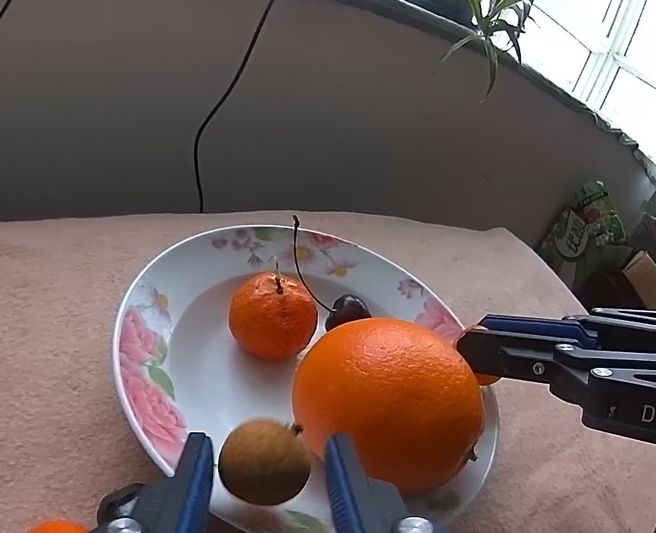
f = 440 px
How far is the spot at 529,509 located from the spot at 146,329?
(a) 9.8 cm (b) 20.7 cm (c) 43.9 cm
(b)
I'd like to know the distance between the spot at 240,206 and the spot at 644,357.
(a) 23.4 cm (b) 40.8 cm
(b)
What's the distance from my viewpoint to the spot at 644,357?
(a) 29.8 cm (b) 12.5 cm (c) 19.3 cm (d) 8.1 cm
(b)
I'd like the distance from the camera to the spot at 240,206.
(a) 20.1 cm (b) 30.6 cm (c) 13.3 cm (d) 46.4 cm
(d)
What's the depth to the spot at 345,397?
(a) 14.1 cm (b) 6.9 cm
(a)
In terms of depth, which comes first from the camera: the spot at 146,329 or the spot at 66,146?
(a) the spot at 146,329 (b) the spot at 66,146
(a)
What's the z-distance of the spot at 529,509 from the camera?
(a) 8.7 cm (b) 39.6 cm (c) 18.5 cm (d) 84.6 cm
(c)
